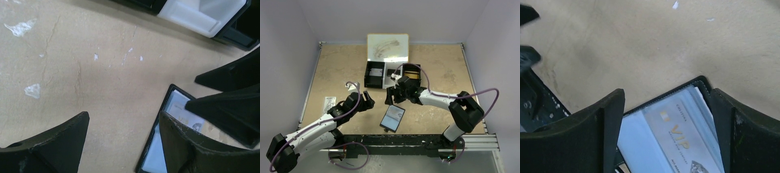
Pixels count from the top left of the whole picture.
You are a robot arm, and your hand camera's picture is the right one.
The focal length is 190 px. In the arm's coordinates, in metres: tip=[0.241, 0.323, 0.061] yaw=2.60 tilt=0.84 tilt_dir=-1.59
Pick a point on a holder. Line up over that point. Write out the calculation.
Holder: at (636, 148)
Where the gripper would land: (691, 79)
Error right in the image ≈ -0.070 m
Error up in the image ≈ -0.095 m
Image right, in the arm's axes = (cos(yaw), sin(yaw)) = (cos(2.60), sin(2.60)) = (-0.857, 0.516)
Image up, in the arm's axes = (-sin(yaw), cos(yaw)) = (-0.516, -0.857)
Move = error right × image right + error up × image up = -0.070 × (-0.857, 0.516) + (-0.095) × (-0.516, -0.857) = (0.109, 0.045) m
New position = tip + move = (0.241, 0.323) + (0.109, 0.045) = (0.350, 0.368) m
Distance to move = √(0.109² + 0.045²) = 0.118 m
Lined up before moving (within 0.02 m)? 0.118 ≥ 0.02, so no
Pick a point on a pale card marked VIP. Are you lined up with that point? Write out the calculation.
Pale card marked VIP: at (688, 140)
Where the gripper would land: (691, 79)
Error right in the image ≈ 0.002 m
Error up in the image ≈ -0.061 m
Image right, in the arm's axes = (cos(yaw), sin(yaw)) = (cos(2.60), sin(2.60)) = (-0.857, 0.516)
Image up, in the arm's axes = (-sin(yaw), cos(yaw)) = (-0.516, -0.857)
Move = error right × image right + error up × image up = 0.002 × (-0.857, 0.516) + (-0.061) × (-0.516, -0.857) = (0.030, 0.053) m
New position = tip + move = (0.241, 0.323) + (0.030, 0.053) = (0.271, 0.376) m
Distance to move = √(0.030² + 0.053²) = 0.061 m
Lined up (within 0.02 m)? 0.061 ≥ 0.02, so no
